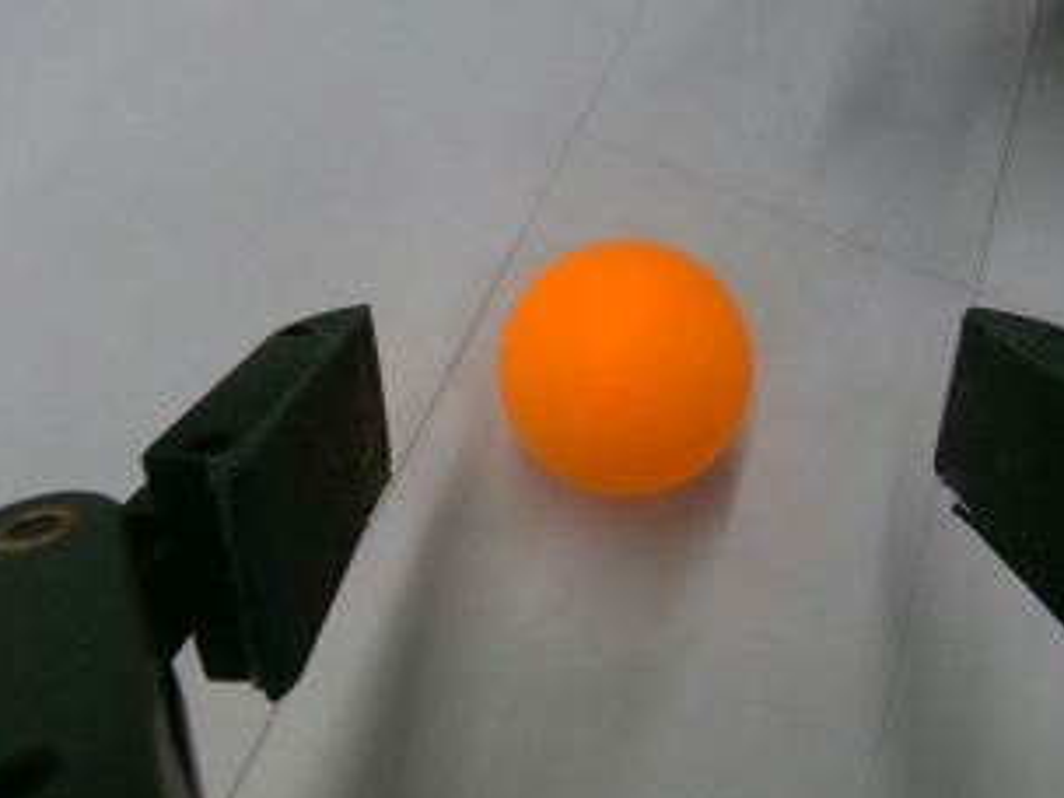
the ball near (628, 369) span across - 3.7 cm
